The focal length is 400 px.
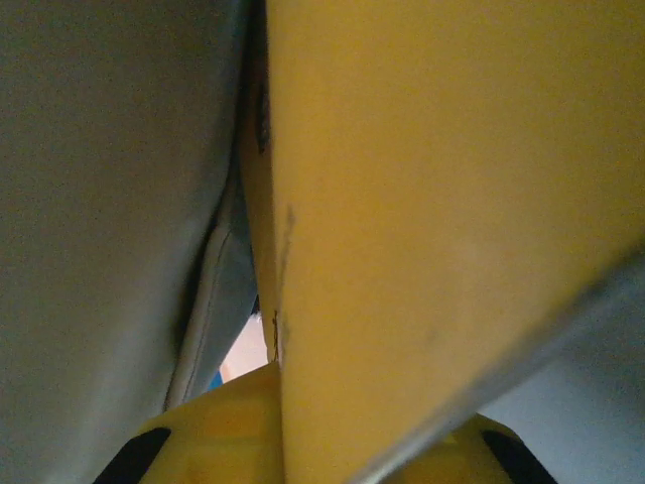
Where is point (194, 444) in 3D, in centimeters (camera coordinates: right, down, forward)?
(-1.9, 3.0, 5.9)

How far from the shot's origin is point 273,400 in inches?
2.86

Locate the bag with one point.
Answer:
[101, 202]

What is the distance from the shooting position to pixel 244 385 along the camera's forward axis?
0.249ft

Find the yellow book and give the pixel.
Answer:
(433,202)

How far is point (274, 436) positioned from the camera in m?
0.062

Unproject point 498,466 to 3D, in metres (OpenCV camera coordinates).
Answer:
(0.025, 0.031, 0.055)

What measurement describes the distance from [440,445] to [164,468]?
0.040 m

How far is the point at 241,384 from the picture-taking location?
0.250 feet

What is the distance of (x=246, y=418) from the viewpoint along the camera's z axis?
0.065 m

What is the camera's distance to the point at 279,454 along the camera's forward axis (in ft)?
0.193

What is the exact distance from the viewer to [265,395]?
0.244 ft

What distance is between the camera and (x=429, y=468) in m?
0.054
